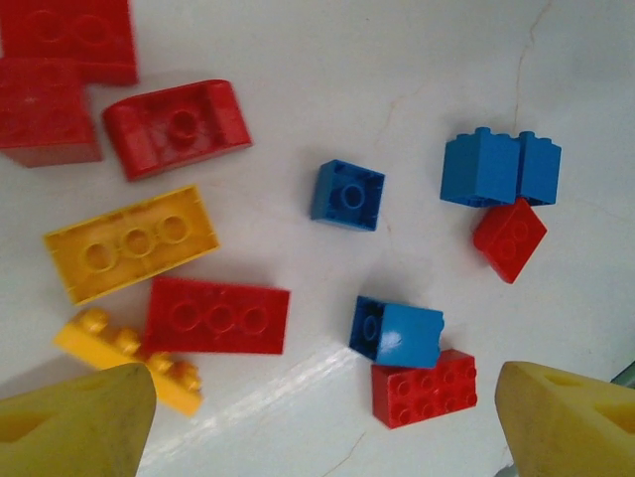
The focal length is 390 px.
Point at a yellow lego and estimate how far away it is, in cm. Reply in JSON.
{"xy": [117, 248], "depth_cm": 16.5}
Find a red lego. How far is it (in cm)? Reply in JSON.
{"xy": [409, 395], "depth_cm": 21.8}
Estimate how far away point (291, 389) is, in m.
0.215
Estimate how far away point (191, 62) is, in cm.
19.6
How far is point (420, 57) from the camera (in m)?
0.248
